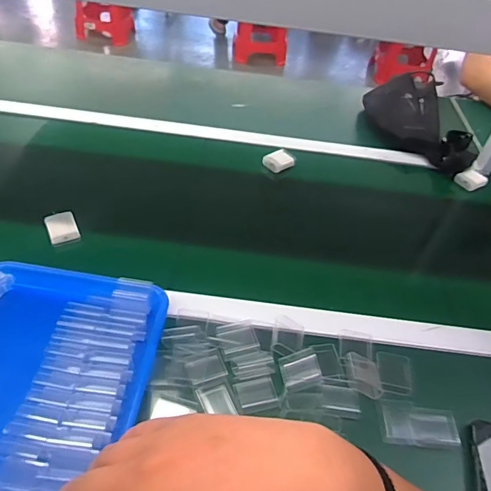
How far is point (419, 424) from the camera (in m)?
0.50
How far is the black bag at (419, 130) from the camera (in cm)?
95.7
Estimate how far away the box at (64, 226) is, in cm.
66.5
